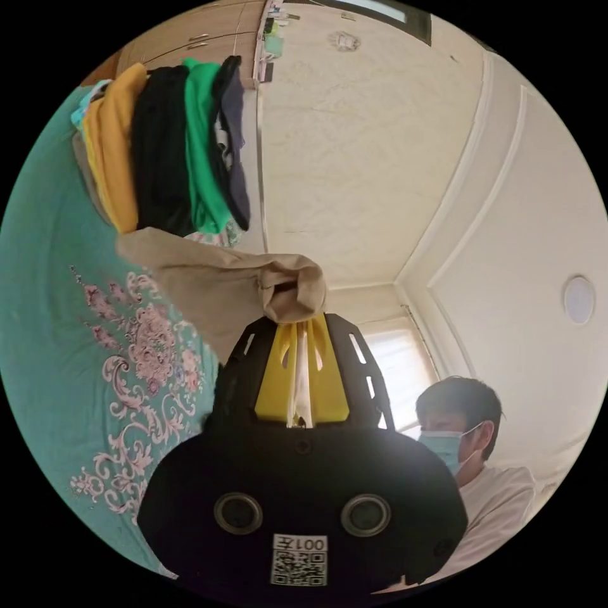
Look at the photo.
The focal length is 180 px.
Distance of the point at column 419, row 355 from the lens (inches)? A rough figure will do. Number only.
89
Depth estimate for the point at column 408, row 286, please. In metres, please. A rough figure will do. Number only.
2.61
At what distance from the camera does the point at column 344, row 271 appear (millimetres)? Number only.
2488
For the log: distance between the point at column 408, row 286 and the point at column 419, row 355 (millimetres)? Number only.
1103
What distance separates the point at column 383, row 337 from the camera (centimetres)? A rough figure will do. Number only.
245
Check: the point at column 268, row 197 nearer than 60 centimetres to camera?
no
